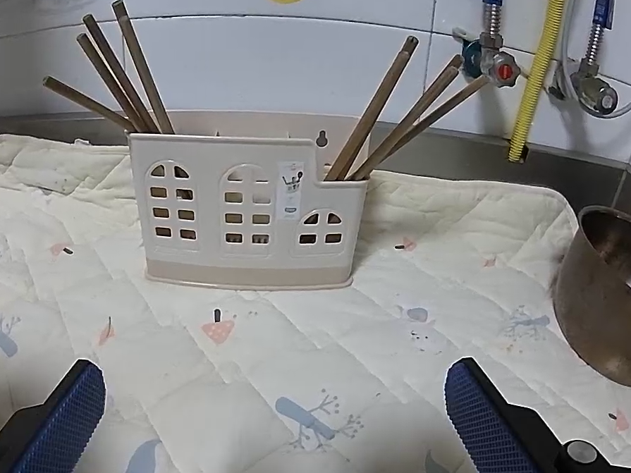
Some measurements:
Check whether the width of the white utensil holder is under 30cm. yes
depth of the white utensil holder 35cm
